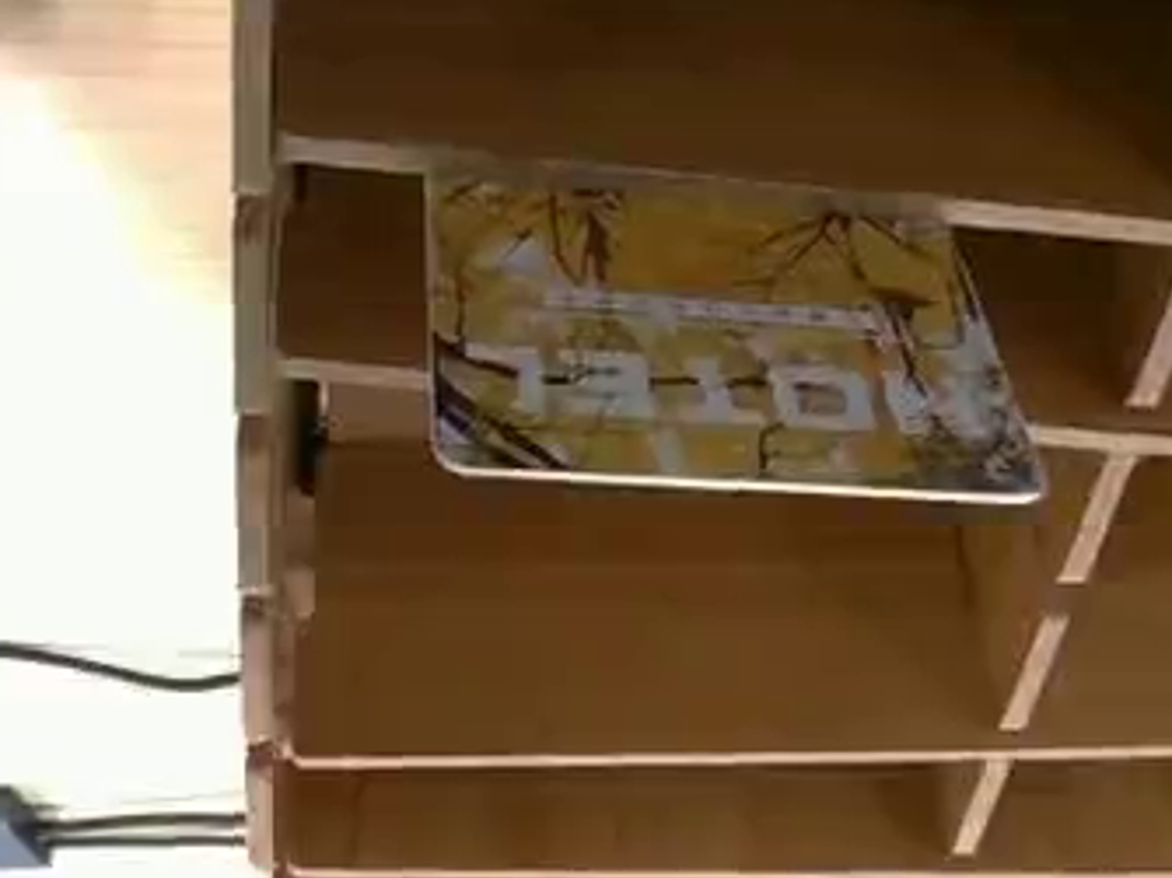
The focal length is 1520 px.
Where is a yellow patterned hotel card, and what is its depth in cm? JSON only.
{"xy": [725, 337], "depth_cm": 13.8}
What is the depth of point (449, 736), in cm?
20.3
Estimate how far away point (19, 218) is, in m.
0.27
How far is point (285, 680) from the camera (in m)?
0.20
